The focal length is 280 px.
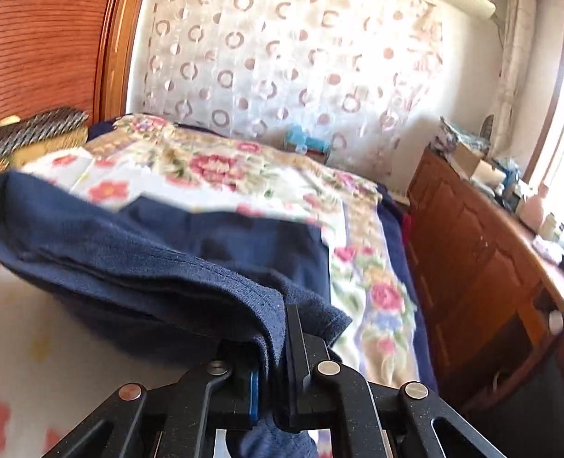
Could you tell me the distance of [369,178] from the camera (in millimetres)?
2076

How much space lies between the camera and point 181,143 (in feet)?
4.12

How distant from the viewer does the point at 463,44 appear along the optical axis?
4.775 ft

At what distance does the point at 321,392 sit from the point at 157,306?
0.207ft

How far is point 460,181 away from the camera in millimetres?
1362

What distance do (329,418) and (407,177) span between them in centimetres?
224.7

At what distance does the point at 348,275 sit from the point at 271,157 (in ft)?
2.57

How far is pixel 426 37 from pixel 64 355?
7.588ft

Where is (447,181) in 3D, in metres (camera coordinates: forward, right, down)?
(1.511, 1.002, -0.299)

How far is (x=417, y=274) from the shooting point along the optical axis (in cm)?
160.3

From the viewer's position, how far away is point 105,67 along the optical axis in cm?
105.8

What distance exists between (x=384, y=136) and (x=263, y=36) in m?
1.12

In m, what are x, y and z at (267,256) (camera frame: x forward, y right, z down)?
(0.264, -0.013, 0.025)

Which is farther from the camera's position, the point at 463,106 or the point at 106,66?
the point at 463,106

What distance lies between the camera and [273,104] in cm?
193.5

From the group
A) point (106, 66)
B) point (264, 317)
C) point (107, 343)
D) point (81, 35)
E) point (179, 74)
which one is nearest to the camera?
point (264, 317)

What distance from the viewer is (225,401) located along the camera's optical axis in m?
0.06

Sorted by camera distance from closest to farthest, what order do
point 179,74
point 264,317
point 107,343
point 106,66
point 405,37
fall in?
point 264,317 → point 107,343 → point 106,66 → point 405,37 → point 179,74

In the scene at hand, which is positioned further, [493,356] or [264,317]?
[493,356]

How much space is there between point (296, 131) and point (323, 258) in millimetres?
1835

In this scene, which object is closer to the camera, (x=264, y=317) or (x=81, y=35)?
(x=264, y=317)

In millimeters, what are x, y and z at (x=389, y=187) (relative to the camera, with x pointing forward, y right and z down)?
(2103, 835, -330)

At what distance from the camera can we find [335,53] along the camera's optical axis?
1.68 m
